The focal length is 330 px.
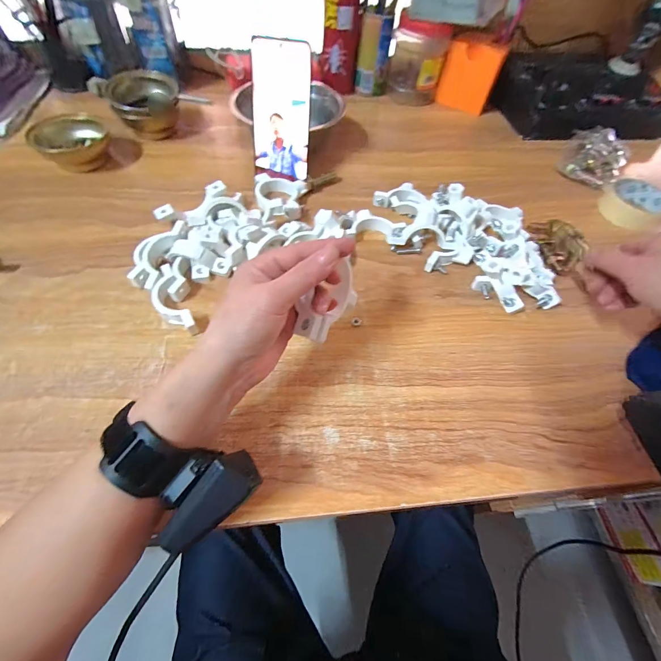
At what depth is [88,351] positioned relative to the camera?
0.318 m

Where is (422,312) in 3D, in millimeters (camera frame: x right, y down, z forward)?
(103, -21, 369)

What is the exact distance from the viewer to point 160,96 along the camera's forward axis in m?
0.517

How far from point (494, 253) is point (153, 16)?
65.9 cm

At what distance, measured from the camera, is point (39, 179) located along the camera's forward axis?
18.12 inches

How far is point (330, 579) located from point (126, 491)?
2.828 feet

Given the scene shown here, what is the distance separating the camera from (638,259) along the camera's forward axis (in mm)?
272

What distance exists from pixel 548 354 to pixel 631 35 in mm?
745

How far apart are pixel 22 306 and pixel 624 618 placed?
1.364 m

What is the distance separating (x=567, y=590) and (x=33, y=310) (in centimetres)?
125.2

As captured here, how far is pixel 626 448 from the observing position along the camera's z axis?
0.945 ft

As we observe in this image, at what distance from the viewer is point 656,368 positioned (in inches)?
12.92

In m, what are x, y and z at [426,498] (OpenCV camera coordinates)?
(0.077, 0.136, 0.265)

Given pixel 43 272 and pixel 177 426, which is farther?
pixel 43 272

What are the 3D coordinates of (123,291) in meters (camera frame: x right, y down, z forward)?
(-0.225, -0.043, 0.357)

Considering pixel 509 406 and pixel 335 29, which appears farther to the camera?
pixel 335 29

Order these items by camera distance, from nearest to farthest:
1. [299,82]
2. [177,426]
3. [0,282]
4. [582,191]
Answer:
[177,426] < [0,282] < [299,82] < [582,191]

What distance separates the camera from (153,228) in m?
0.406

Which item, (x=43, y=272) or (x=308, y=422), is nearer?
(x=308, y=422)

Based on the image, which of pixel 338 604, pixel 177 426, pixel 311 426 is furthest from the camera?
pixel 338 604

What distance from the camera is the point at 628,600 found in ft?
2.663

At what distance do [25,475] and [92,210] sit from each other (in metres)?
0.323

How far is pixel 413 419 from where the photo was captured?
30.0 centimetres
